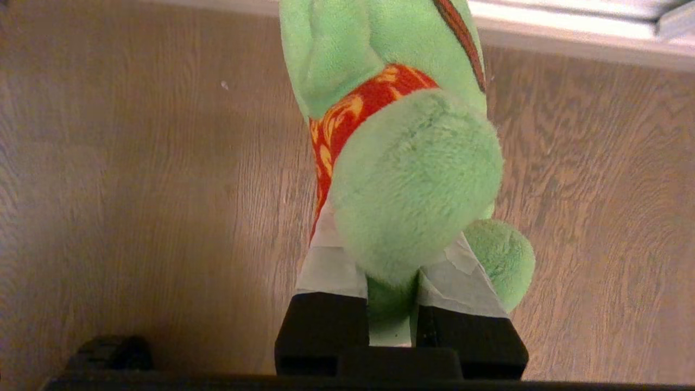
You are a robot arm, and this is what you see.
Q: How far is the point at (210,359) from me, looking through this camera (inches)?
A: 22.9 in.
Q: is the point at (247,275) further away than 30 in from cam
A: No.
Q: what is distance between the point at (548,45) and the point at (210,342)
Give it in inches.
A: 27.9 in.
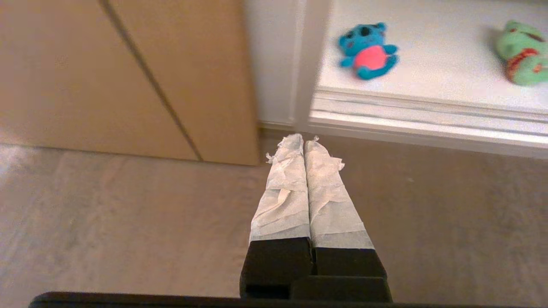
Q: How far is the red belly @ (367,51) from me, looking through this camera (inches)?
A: 29.4 in.
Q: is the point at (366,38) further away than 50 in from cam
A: No.
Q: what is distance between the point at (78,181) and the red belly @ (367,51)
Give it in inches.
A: 34.0 in.
